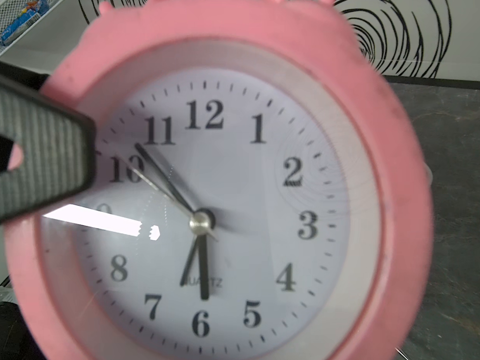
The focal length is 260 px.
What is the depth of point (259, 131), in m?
0.07
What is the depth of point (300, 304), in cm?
6.9
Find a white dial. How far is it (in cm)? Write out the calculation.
Location: (244, 154)
Opposite edges: (123, 330), (299, 105)
Span in the image = sqrt((299 - 123)^2 + (330 - 105)^2) = 286 px
True span: about 7.5 cm
Distance = focal length * true span / span in the image = 260 * 7.5 / 286 = 6.8 cm
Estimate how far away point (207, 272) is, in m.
0.07
